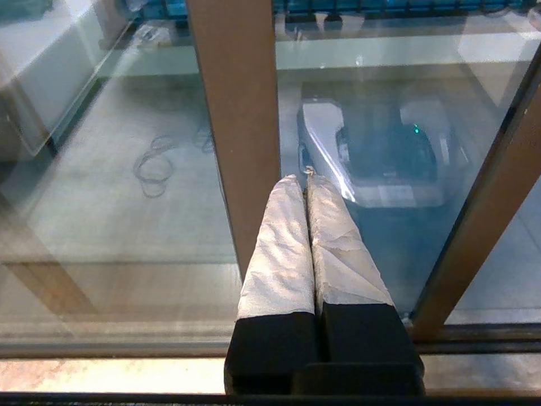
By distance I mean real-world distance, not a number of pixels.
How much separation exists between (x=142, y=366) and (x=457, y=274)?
0.888m

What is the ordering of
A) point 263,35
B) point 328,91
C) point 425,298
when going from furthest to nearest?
point 425,298 > point 328,91 > point 263,35

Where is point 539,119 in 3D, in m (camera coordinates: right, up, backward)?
(0.396, 0.123, -0.535)

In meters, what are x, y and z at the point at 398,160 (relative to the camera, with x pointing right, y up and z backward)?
(0.215, 0.071, -0.615)

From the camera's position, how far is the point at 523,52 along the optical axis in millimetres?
462

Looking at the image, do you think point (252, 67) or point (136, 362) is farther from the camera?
point (136, 362)

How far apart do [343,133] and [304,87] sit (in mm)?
111

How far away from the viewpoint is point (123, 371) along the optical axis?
103.9cm

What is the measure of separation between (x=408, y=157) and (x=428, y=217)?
179mm

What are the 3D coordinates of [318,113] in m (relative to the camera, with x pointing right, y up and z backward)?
(0.068, 0.129, -0.529)

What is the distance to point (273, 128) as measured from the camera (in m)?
0.442

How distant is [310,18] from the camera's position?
43.0cm

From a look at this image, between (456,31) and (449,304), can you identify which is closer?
(456,31)

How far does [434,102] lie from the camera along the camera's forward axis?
0.531 metres

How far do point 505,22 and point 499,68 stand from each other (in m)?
0.062

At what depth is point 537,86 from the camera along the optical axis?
49.4 centimetres

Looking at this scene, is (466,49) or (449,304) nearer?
(466,49)

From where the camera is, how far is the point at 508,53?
0.465m

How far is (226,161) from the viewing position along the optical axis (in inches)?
19.03

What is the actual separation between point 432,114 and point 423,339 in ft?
2.593

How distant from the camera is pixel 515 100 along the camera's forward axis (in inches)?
20.25

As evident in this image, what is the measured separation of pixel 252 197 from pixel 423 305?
651 mm

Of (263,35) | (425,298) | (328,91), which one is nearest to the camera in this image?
(263,35)
